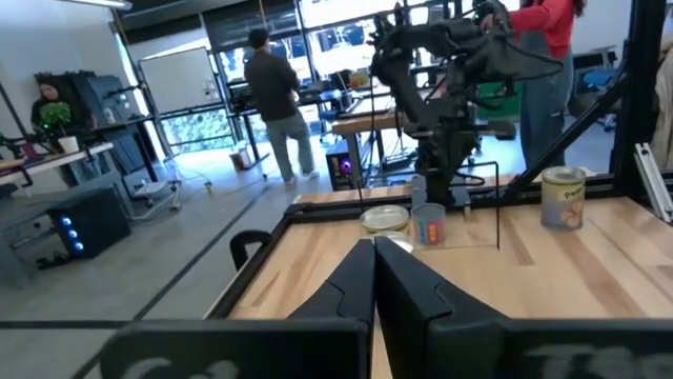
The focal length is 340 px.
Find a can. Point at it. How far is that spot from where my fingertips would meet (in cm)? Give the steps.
Where the fingertips would meet: at (371, 252), depth ≈ 11.0 cm
Can: at (564, 179), depth ≈ 58.5 cm
Forward = object depth - fingertip depth = 58.5 - 11.0 = 47.5 cm
Right of the fingertips ≈ 37.8 cm
Down from the fingertips ≈ -4.3 cm
Distance = sqrt(forward^2 + right^2 + down^2) = sqrt(47.5^2 + 37.8^2 + (-4.3)^2) = 60.9 cm
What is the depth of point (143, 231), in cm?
308.7
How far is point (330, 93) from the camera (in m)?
3.827
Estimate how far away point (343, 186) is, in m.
2.798
